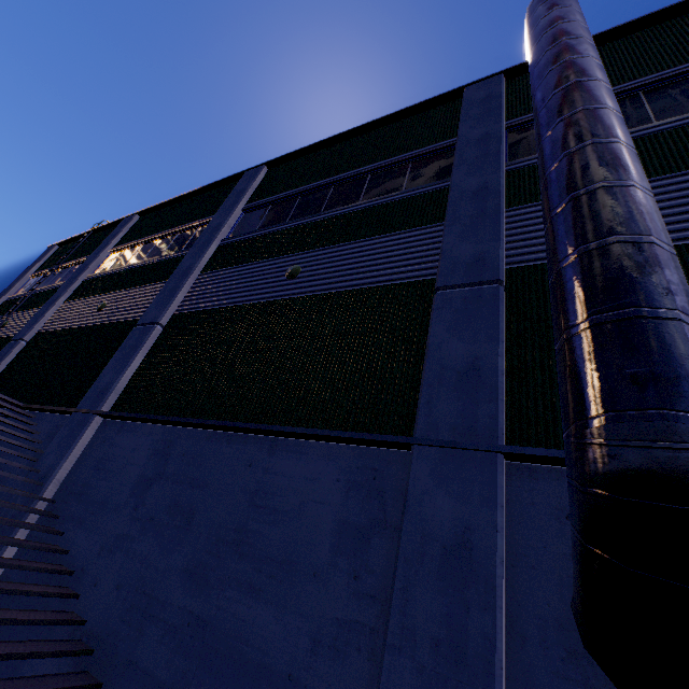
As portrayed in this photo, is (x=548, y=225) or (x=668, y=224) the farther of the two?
(x=668, y=224)

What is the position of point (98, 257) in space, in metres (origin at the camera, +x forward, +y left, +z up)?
(14.95, 10.67, 3.76)

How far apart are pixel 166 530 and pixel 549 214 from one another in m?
6.61

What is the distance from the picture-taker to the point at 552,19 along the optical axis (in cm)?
629

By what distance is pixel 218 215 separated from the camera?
11523 mm

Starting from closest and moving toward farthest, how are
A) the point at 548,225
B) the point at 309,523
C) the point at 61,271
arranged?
the point at 548,225 < the point at 309,523 < the point at 61,271

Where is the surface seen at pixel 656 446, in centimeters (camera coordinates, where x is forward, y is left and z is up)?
(207, -187, -61)

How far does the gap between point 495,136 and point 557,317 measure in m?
5.91

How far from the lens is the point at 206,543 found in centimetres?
469

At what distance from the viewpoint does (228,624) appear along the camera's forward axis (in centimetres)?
395

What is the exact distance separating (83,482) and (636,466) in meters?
8.31

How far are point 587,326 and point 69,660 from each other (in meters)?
7.23

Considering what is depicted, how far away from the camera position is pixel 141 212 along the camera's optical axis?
1634cm

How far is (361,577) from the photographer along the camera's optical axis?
3.67m

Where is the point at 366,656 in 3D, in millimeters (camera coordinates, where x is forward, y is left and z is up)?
(3266, -209, -2954)

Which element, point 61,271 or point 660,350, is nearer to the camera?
point 660,350

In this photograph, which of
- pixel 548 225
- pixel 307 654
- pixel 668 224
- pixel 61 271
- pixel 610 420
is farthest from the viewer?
pixel 61 271

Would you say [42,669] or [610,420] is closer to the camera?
[610,420]

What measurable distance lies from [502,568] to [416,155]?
877 centimetres

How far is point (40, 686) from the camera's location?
3.73 m

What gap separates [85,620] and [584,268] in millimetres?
7420

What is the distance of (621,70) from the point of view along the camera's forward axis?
7.11m

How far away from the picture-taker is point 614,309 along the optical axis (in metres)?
2.66
